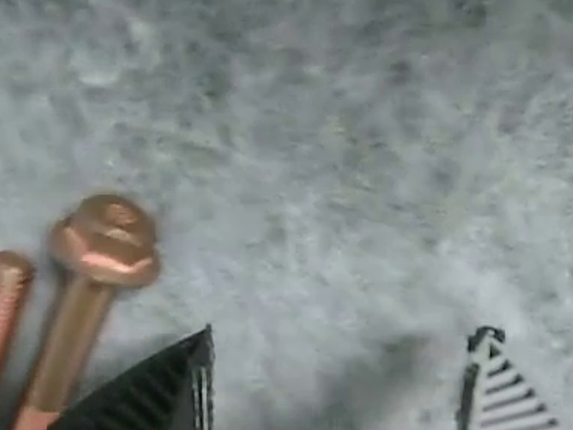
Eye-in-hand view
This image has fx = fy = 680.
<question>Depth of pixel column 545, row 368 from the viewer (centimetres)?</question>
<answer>It's roughly 14.8 cm from the lens.</answer>
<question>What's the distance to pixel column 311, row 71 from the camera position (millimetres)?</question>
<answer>I'd say 120 mm.</answer>
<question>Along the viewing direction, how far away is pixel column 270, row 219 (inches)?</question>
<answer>Somewhere near 5.2 in.</answer>
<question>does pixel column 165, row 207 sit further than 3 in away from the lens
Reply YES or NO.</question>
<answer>YES</answer>
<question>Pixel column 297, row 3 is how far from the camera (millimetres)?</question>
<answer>I'd estimate 115 mm.</answer>
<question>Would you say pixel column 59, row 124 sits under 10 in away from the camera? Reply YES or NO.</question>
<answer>YES</answer>
